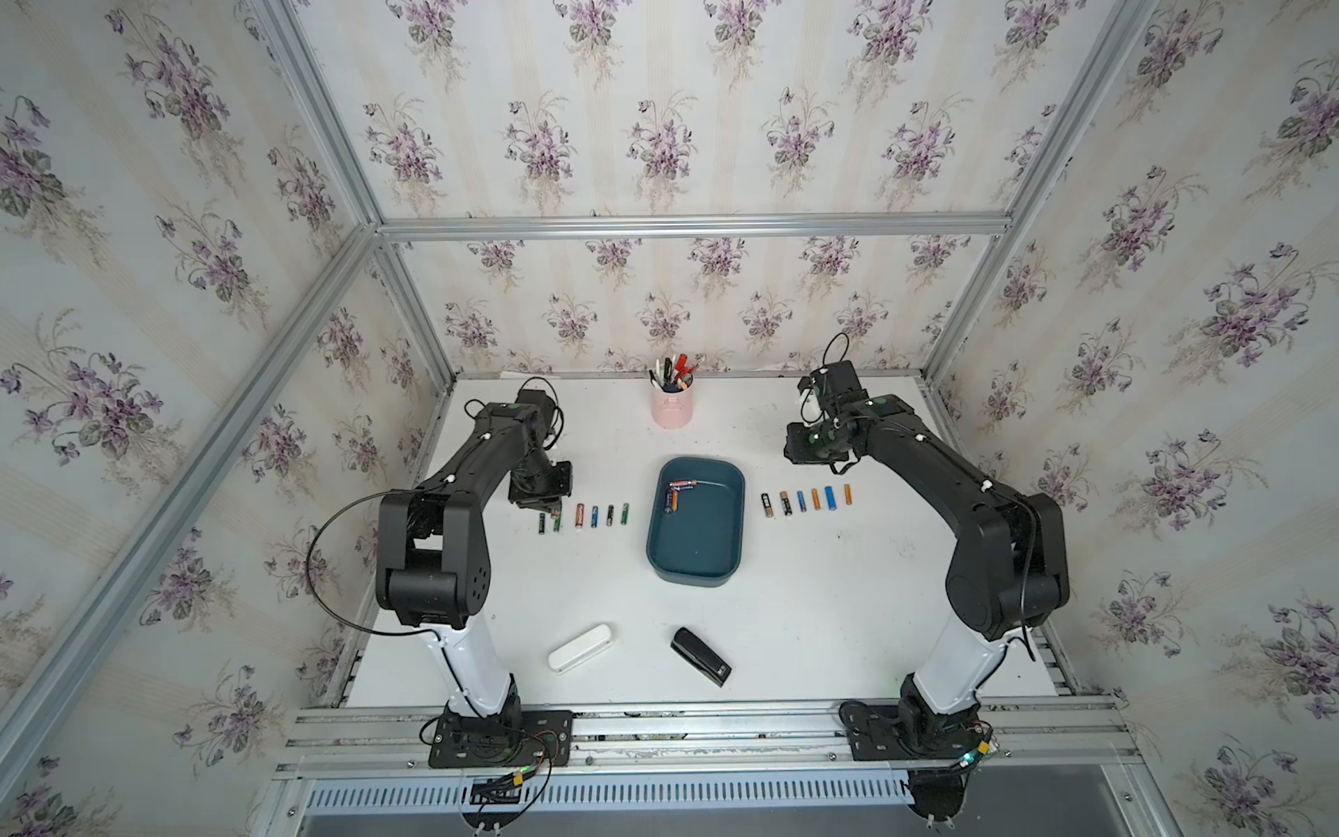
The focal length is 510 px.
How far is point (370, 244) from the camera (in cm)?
91.3
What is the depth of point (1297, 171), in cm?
57.7
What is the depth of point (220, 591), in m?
0.651
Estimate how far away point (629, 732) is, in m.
0.763
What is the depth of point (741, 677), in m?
0.803
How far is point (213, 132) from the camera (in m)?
0.642
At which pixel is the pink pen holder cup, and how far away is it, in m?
(671, 412), 1.093 m
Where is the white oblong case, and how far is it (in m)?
(564, 656), 0.789 m
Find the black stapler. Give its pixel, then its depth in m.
(707, 665), 0.786 m
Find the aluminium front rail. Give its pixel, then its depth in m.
(1083, 736), 0.755 m
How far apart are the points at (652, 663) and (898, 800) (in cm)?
38.8
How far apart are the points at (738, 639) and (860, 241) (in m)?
0.794
